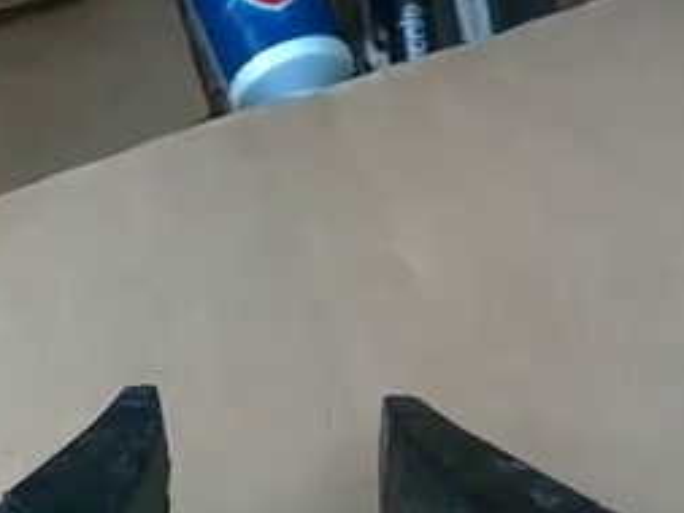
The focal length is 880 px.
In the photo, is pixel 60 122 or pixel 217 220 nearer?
pixel 217 220

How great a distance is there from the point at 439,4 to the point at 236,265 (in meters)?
0.12

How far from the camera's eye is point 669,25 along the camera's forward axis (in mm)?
192

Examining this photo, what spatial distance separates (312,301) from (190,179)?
0.04 m

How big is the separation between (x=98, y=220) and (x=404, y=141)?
2.49 inches

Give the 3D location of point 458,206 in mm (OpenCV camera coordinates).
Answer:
(20, -9, 165)

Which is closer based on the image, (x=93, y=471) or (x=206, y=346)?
(x=93, y=471)

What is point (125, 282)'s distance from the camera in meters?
0.16

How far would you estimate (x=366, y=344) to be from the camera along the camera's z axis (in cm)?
14.8

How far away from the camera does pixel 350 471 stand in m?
0.13

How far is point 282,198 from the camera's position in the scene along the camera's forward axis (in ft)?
0.56

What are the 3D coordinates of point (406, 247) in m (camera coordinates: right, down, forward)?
(0.011, -0.002, 0.160)

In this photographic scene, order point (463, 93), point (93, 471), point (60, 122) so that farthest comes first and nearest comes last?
point (60, 122)
point (463, 93)
point (93, 471)

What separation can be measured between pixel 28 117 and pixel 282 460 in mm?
175

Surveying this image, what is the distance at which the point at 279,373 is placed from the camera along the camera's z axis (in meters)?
0.14

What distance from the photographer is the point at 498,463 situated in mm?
88

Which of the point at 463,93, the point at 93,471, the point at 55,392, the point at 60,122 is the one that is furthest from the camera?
the point at 60,122

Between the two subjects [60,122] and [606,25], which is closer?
[606,25]

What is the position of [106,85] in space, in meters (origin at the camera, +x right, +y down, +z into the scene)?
(-0.074, -0.054, 0.268)

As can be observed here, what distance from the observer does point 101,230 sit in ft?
0.56

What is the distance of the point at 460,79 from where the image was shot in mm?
188
